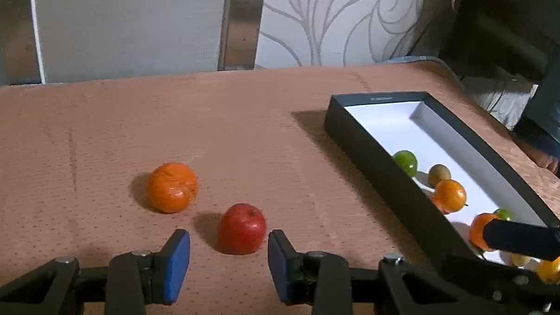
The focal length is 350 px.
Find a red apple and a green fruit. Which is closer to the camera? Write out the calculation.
Red apple: at (241, 229), depth ≈ 22.8 cm
Green fruit: at (408, 156), depth ≈ 31.4 cm
Comparison: 22.8 < 31.4
Closer: red apple
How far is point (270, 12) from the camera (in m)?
0.57
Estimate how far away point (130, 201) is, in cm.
26.9
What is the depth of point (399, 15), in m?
0.65
